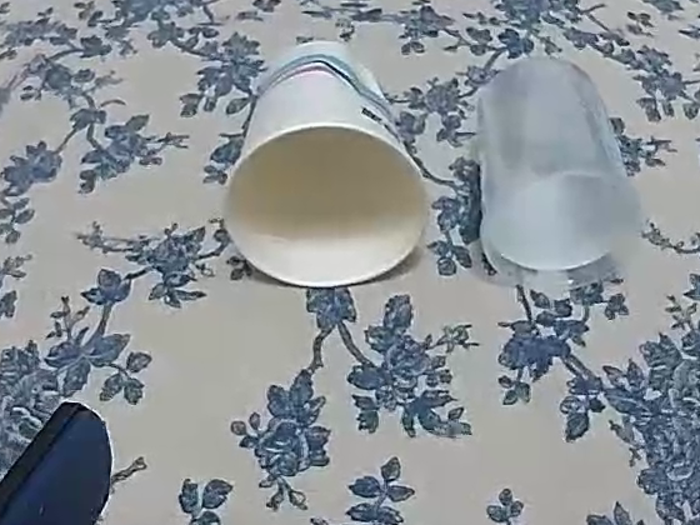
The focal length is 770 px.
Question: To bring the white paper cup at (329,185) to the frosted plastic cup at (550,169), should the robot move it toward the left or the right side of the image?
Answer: right

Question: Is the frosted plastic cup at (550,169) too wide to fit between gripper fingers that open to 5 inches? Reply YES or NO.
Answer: NO

